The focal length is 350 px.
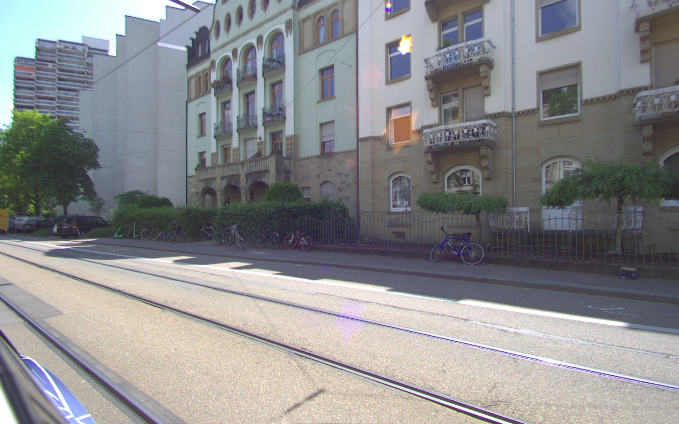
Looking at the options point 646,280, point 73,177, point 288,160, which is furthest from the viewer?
point 73,177

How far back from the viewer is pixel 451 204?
12.4m

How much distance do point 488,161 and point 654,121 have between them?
5.36m

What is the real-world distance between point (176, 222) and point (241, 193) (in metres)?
4.57

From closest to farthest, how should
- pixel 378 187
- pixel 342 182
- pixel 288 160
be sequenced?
pixel 378 187
pixel 342 182
pixel 288 160

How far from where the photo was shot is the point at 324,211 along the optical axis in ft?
58.2

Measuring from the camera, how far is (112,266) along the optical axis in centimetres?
1105

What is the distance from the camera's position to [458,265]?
10348 millimetres

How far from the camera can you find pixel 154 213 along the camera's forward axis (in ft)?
78.4

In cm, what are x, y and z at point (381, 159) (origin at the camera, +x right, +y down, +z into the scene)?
(265, -280, 1967)

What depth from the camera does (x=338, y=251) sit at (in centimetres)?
1376

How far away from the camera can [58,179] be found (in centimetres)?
3644

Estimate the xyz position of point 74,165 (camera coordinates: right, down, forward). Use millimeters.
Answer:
(-27670, -4737, 37563)

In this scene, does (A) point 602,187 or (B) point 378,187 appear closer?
(A) point 602,187

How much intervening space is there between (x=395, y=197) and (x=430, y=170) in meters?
3.38

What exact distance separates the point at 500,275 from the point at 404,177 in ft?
37.8

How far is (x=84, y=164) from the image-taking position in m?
37.4

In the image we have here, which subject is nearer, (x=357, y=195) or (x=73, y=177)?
(x=357, y=195)

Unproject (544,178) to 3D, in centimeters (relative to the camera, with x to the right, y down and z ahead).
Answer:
(888, -133, 1489)

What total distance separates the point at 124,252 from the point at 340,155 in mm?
12449

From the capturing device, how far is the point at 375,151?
19.9m

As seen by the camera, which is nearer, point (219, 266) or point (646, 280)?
point (646, 280)

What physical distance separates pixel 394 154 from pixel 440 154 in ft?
9.58
